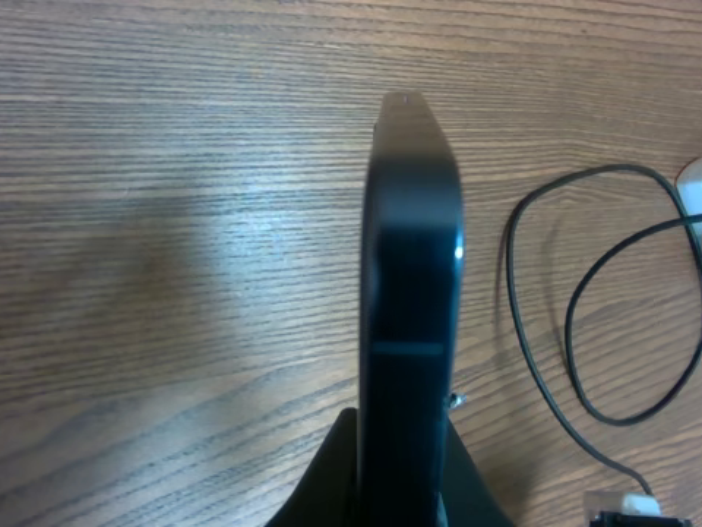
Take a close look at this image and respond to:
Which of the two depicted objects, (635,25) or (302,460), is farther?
(635,25)

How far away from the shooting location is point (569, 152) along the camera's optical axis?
337mm

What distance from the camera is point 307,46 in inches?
10.16

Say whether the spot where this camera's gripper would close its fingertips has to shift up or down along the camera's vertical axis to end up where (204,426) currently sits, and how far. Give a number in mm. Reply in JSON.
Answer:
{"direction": "down", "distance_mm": 47}

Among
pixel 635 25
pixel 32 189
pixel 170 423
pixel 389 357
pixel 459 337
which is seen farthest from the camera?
pixel 635 25

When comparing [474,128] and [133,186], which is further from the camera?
[474,128]

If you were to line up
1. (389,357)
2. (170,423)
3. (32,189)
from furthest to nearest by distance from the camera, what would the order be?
1. (170,423)
2. (32,189)
3. (389,357)

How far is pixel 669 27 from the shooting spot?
383mm

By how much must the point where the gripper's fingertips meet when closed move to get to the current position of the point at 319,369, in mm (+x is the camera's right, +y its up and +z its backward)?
(-21, -24, -167)

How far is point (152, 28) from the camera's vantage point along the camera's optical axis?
0.23 m

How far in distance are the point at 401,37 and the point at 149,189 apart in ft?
0.55

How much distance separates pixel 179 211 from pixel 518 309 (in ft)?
0.68

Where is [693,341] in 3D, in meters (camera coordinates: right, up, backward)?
(0.302, -0.069, -0.401)

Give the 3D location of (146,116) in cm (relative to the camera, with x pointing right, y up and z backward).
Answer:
(-9.6, 6.9, -22.7)

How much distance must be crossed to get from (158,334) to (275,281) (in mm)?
61

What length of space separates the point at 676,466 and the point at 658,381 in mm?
81

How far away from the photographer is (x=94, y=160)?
0.22 m

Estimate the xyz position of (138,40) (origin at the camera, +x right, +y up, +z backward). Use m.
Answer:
(-0.099, 0.104, -0.225)

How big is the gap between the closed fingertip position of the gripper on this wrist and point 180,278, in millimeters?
165

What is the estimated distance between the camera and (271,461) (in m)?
0.25

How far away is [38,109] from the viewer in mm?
210

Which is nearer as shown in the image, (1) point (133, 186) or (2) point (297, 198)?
(1) point (133, 186)

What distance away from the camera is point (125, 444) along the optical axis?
0.735ft

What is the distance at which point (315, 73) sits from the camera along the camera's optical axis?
260mm

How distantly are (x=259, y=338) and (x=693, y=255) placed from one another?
0.38 meters

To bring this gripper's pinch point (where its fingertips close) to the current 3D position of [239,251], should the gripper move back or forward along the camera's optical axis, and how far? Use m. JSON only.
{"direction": "forward", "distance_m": 0.149}

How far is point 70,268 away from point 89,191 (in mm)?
36
